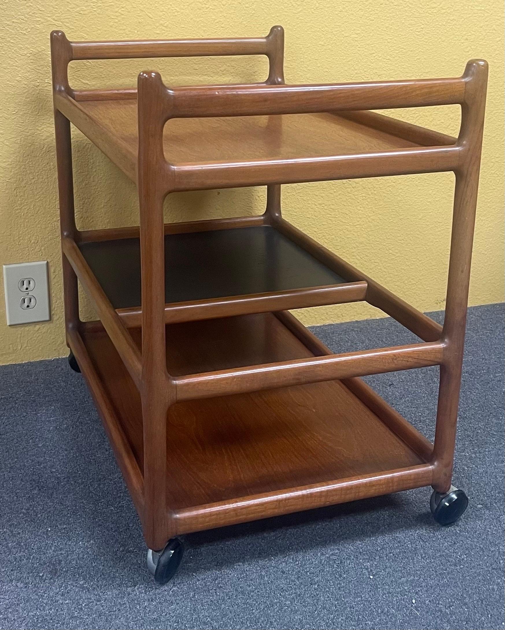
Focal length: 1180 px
- Tell me how wide the white outlet cover plate is.
Options: 0.08 m | 0.12 m
- 0.08 m
- Length of the wooden side rail at pixel (309, 97)?
Options: 0.77 m | 0.39 m
- 0.39 m
- Is the bottom wooden shelf at pixel (253, 424) or the wooden side rail at pixel (309, 97) the nearer one?
Options: the bottom wooden shelf | the wooden side rail
- the wooden side rail
